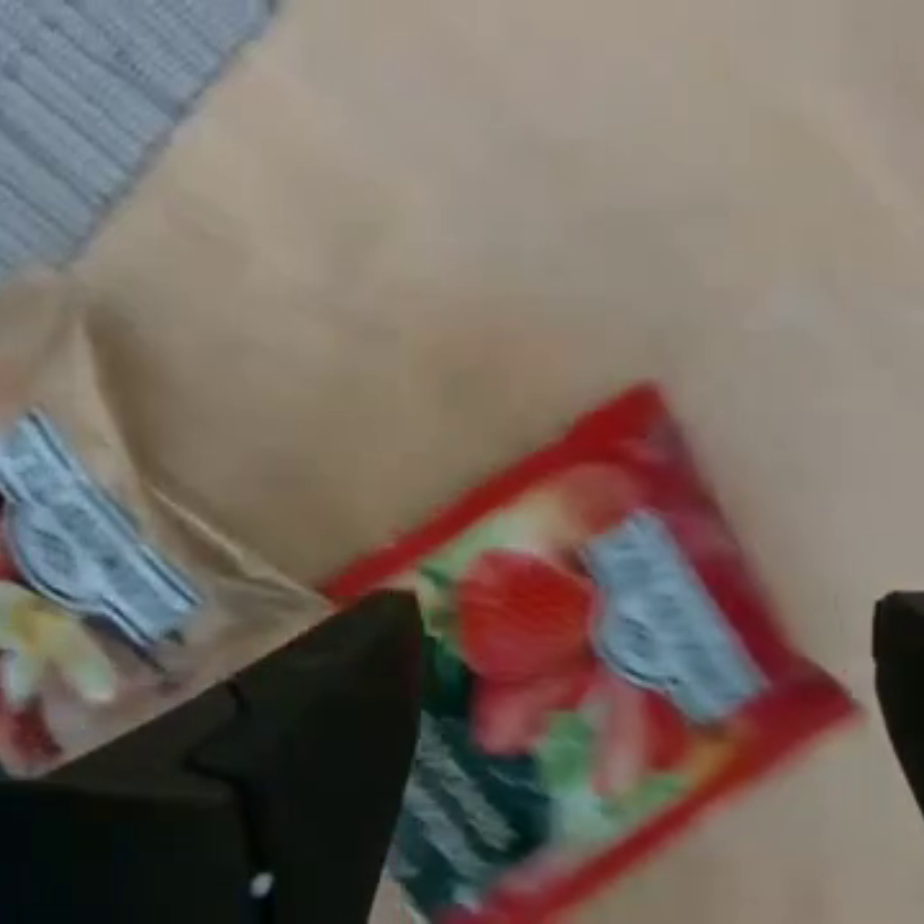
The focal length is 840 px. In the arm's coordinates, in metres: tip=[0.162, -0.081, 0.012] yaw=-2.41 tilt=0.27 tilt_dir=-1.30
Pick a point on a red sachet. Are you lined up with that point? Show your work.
Red sachet: pixel (578, 640)
Where the gripper would land: (628, 573)
Error right in the image: about -0.007 m
Error up in the image: about -0.010 m
Image right, in the arm's axes = (cos(yaw), sin(yaw)) = (cos(-2.41), sin(-2.41)) = (-0.744, -0.668)
Image up, in the arm's axes = (-sin(yaw), cos(yaw)) = (0.668, -0.744)
Move = error right * image right + error up * image up = -0.007 * (-0.744, -0.668) + (-0.010) * (0.668, -0.744) = (-0.001, 0.012) m
Goal = tip + move = (0.162, -0.081) + (-0.001, 0.012) = (0.161, -0.069) m
Length of the move = sqrt((-0.001)^2 + 0.012^2) = 0.012 m
Lined up (within 0.02 m)? 0.012 < 0.02, so yes
